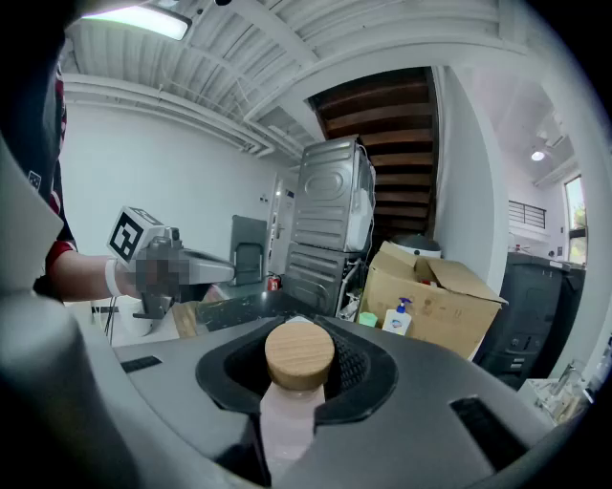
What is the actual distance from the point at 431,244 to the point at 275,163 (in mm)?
2764

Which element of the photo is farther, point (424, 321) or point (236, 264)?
point (236, 264)

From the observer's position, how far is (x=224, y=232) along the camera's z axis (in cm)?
200.3

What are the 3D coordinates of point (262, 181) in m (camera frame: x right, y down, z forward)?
(-0.784, -1.116, 2.414)

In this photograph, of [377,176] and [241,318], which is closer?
[241,318]

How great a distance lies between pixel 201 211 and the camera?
1.703 meters

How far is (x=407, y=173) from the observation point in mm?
1518

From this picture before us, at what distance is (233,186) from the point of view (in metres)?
2.027

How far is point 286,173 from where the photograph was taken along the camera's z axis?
9.020ft

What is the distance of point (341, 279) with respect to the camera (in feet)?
3.038

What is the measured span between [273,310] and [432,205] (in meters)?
2.412

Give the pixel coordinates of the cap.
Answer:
[298,354]

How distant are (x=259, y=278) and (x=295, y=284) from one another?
4.797ft

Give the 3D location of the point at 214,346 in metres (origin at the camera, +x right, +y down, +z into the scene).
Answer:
(-0.043, 0.048, 0.053)

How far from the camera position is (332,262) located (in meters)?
0.963

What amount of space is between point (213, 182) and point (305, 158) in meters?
1.485

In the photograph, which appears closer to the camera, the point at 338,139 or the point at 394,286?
the point at 394,286

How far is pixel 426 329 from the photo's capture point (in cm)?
40.2
